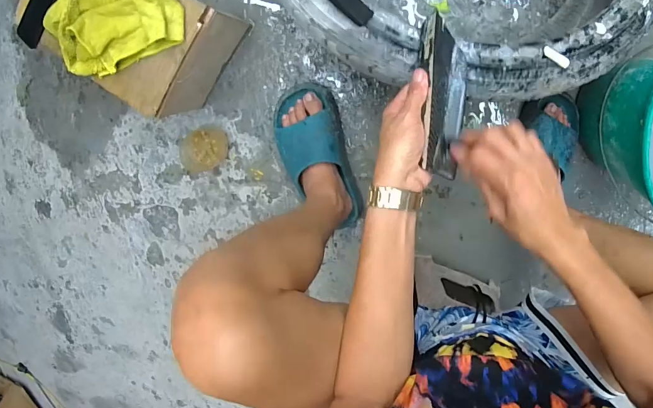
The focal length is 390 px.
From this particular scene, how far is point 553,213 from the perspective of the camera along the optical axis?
12.21 inches

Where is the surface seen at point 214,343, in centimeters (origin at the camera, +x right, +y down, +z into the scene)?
(-8.6, 9.9, 26.4)

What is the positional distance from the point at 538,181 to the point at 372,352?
22.6 centimetres

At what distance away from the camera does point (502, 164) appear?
31.6cm

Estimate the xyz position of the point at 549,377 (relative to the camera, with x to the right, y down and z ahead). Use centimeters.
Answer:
(23.3, 18.7, 33.2)

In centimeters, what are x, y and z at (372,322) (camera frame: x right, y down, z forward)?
(4.2, 11.4, 36.0)

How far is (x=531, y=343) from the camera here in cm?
42.5

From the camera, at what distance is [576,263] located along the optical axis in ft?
0.986

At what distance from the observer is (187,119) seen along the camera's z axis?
69.4 cm

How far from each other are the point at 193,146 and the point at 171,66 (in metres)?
0.227

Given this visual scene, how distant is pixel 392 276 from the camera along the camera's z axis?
0.366 m

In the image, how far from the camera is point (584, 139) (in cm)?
58.2

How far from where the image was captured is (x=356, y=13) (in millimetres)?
386

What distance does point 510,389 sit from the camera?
33.3 cm
